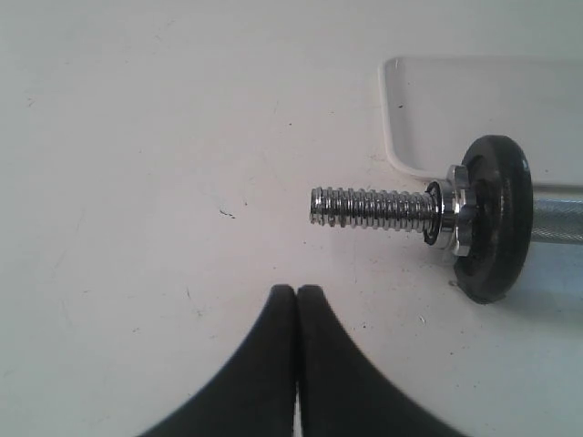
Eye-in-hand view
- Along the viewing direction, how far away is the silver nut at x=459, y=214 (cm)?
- 22.7 cm.
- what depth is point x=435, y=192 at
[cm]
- 24.1 cm.
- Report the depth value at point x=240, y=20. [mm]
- 577 mm.
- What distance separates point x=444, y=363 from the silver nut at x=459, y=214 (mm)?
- 77 mm.
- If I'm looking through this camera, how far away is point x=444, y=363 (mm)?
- 230 mm.
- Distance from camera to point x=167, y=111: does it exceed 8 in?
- Yes.
